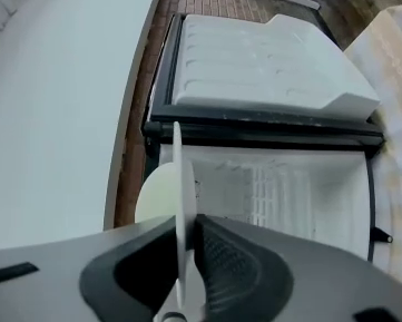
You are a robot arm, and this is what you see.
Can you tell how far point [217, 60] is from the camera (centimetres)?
~28.9 centimetres

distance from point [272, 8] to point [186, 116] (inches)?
~60.7 inches

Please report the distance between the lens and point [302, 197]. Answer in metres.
~0.448 metres

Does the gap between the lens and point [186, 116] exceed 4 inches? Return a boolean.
true

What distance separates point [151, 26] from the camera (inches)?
~31.2 inches

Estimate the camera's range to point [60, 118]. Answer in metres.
~0.520 metres

